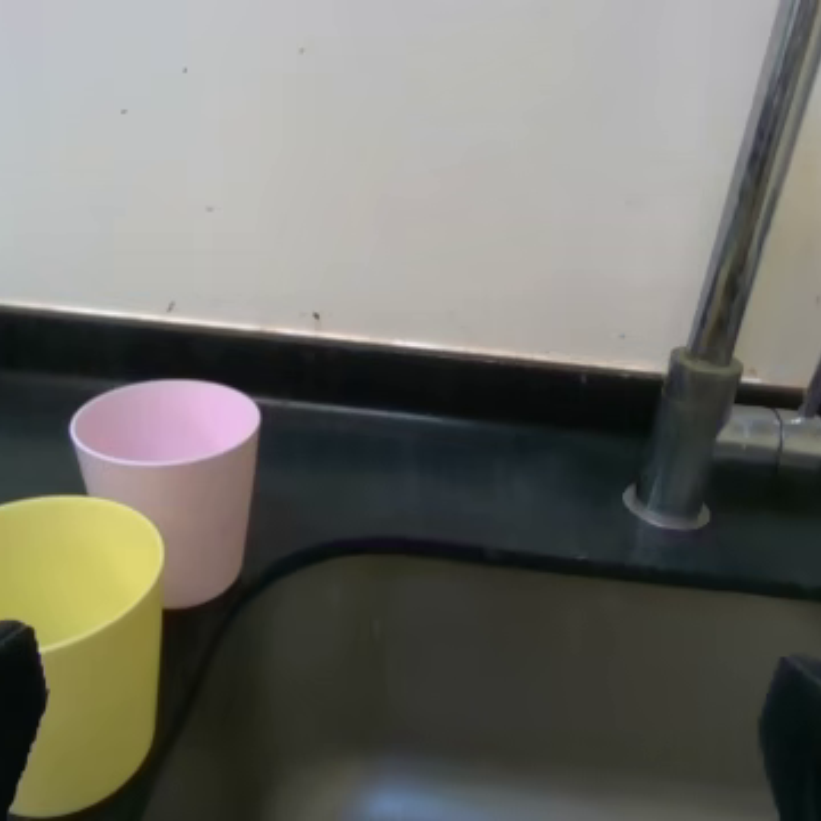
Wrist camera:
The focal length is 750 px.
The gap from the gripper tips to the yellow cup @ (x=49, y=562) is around 0.204 m.
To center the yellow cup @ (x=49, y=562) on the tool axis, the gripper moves 0.126 m to the left and 0.094 m down.
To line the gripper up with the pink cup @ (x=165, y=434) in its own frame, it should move 0.113 m to the left and 0.095 m down.
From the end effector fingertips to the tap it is 0.323 m.
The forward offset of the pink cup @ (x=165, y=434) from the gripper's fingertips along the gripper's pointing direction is 0.221 m.
